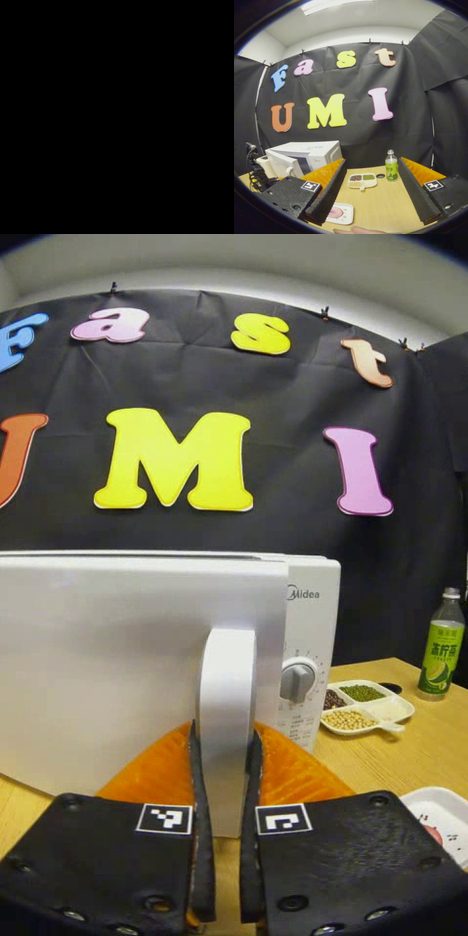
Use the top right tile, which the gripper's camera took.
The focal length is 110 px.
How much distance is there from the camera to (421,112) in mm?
691

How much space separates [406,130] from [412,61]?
0.792 m

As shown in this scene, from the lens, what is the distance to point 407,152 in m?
0.696

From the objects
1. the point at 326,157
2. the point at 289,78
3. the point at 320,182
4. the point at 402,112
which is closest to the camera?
the point at 320,182

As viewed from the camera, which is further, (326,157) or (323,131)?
(323,131)

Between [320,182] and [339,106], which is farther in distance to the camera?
[339,106]

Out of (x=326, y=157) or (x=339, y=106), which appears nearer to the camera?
(x=326, y=157)

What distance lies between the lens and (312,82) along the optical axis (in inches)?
34.72

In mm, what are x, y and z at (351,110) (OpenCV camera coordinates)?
(6, -59, 816)

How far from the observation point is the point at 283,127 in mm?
831

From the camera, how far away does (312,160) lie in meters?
0.409

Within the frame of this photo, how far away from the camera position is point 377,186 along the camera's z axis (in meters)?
0.404

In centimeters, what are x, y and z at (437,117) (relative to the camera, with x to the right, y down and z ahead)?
(64.6, 0.1, 59.0)

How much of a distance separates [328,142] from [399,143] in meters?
0.531

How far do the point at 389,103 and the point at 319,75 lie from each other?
707 millimetres

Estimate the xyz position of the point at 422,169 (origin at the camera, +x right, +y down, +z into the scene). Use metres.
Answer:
(0.081, 0.072, 0.086)

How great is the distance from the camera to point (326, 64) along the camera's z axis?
90.2 centimetres

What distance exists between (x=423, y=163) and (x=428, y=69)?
93.5 cm

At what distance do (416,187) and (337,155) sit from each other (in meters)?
0.565

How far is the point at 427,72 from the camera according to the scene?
0.613 metres

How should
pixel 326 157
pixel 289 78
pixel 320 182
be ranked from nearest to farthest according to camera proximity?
pixel 320 182, pixel 326 157, pixel 289 78

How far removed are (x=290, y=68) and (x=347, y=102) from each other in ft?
2.633

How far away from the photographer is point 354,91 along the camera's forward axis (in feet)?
2.742
